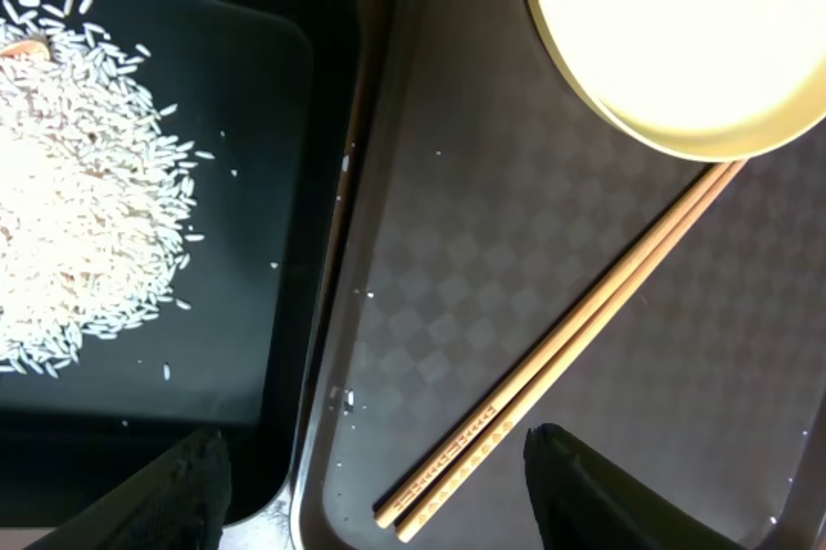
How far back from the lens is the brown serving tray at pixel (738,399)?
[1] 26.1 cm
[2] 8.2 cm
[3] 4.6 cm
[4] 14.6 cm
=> 1
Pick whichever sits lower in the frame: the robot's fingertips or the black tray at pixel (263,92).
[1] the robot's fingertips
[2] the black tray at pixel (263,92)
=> 1
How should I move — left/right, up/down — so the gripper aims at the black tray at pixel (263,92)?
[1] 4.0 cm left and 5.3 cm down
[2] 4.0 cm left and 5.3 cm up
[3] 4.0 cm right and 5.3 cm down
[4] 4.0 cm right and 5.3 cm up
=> 2
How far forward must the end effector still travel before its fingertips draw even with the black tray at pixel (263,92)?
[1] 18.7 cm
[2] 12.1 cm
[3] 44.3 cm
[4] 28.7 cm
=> 2
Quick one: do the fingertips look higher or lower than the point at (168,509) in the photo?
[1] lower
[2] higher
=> 2
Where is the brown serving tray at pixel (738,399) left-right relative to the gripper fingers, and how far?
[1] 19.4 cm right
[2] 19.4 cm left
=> 1
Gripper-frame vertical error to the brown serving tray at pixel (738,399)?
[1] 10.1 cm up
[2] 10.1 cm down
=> 2
